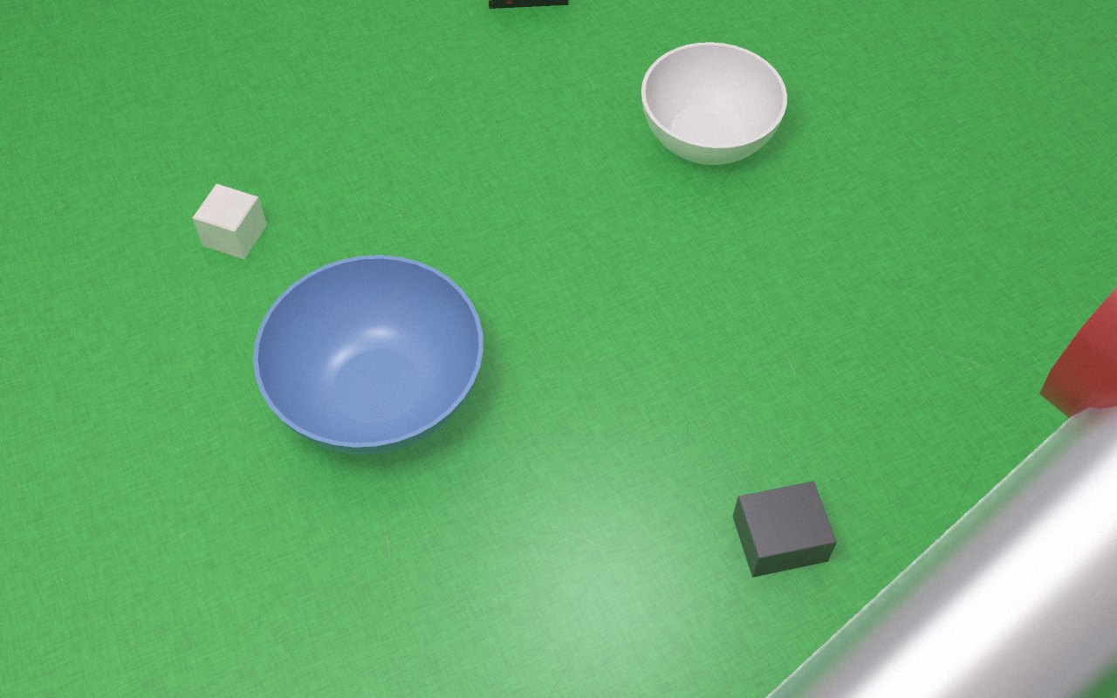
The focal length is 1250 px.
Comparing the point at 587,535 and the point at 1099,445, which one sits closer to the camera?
the point at 1099,445

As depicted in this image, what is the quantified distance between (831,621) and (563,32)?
21.52 inches

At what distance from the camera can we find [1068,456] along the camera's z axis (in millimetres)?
399

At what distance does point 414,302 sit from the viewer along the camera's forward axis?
2.869 ft

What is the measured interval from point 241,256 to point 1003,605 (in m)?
0.670

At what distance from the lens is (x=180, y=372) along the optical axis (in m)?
0.872

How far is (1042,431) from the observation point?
84.8 centimetres

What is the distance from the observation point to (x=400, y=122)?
100.1 centimetres

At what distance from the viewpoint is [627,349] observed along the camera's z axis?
88.3cm

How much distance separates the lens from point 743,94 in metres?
0.996

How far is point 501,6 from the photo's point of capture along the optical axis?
1071mm

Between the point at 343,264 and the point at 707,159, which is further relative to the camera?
the point at 707,159

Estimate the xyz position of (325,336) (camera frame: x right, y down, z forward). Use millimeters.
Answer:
(-163, -9, 872)

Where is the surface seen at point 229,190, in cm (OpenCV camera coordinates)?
(-24.2, -11.6, 91.6)

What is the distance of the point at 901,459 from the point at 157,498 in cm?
49.3

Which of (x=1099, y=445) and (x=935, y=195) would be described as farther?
(x=935, y=195)

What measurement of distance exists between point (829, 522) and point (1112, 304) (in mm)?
436
